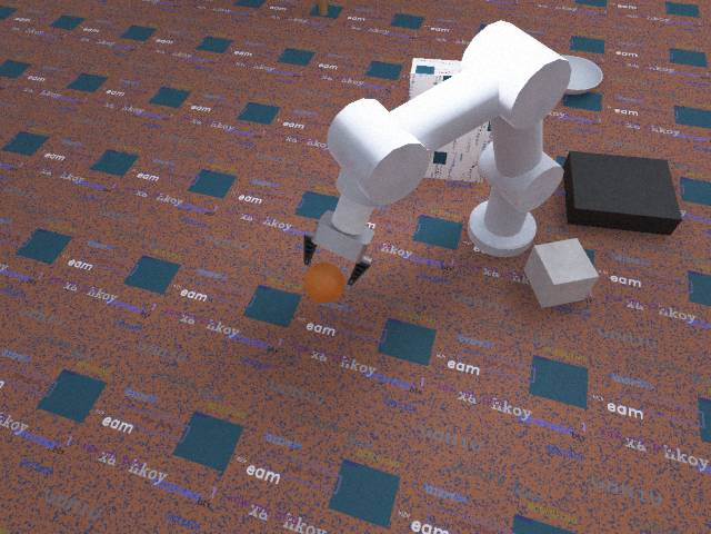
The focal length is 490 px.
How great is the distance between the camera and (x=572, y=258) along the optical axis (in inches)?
36.95

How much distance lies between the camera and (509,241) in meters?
1.028

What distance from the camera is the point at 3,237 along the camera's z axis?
3.711ft

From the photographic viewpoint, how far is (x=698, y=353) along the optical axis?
2.980 ft

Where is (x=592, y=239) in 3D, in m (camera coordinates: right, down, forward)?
(0.512, -0.059, 1.068)

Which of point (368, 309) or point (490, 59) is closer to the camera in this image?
point (490, 59)

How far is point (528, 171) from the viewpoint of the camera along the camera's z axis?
875 mm

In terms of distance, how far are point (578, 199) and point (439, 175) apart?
0.311 meters

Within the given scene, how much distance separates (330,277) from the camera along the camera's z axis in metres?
0.817

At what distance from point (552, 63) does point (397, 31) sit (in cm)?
104.2

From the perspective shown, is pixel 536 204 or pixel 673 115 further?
pixel 673 115

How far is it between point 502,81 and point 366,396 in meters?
0.558

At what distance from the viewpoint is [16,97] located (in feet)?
4.735

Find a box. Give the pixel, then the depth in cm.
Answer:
(560, 273), 92.1 cm

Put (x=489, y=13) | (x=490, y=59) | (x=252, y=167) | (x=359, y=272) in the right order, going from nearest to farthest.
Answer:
(x=490, y=59), (x=359, y=272), (x=252, y=167), (x=489, y=13)

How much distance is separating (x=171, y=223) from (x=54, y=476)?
55.5 cm

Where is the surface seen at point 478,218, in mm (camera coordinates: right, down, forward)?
(265, -104, 1068)

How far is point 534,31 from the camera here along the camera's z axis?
5.075 ft
